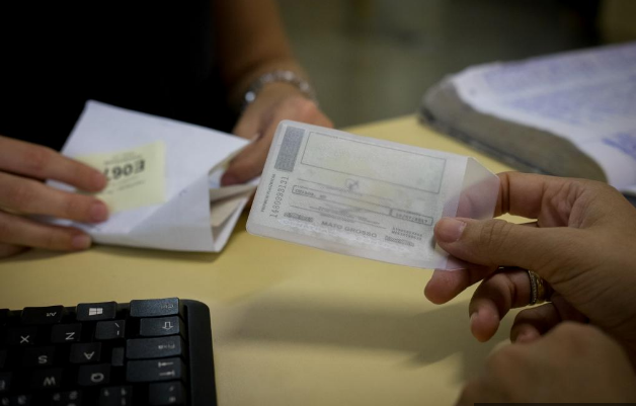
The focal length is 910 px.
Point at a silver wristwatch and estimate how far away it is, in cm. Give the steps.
Position in the image: (279, 79)
Endpoints: (249, 87), (308, 83)
Size in the image = √((308 − 249)² + (87 − 83)²) = 59 px
Actual size ≈ 4.4 cm
Distance = focal length × actual size ÷ size in the image = 910 × 4.4 ÷ 59 = 67.9 cm
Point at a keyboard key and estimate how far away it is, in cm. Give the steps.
Position in the image: (154, 347)
Endpoints: (126, 350), (182, 345)
Size in the image = √((182 − 126)² + (350 − 345)²) = 56 px
Actual size ≈ 2.5 cm
Distance = focal length × actual size ÷ size in the image = 910 × 2.5 ÷ 56 = 40.6 cm
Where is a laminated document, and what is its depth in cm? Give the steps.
Position in the image: (365, 195)
Endpoints: (259, 185), (494, 206)
Size in the image = √((494 − 259)² + (206 − 185)²) = 236 px
Actual size ≈ 11.3 cm
Distance = focal length × actual size ÷ size in the image = 910 × 11.3 ÷ 236 = 43.6 cm
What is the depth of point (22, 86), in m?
0.637
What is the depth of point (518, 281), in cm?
45.4
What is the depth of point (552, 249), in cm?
40.9
